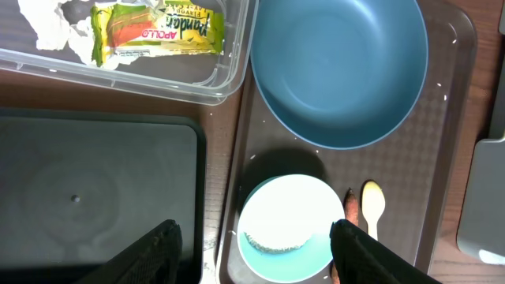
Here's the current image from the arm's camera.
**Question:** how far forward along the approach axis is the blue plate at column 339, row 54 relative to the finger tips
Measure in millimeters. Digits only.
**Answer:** 257

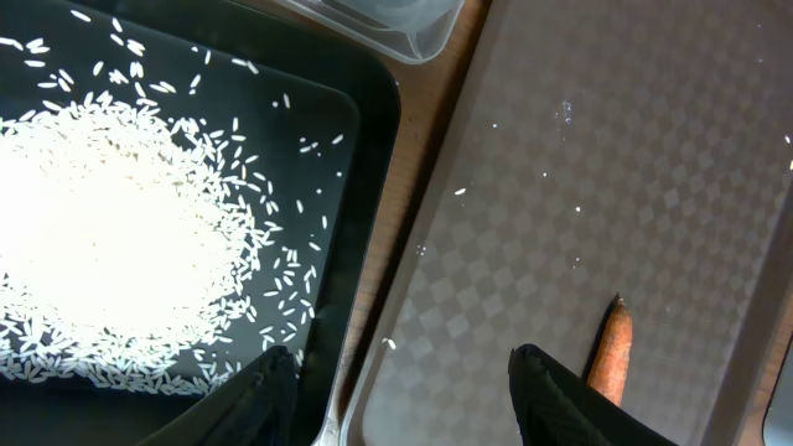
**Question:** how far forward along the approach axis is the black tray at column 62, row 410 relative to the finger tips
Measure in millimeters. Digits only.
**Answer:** 50

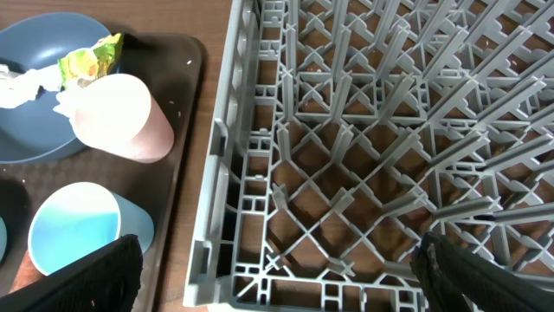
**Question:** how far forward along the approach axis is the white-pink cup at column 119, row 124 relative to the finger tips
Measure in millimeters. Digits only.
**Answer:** 193

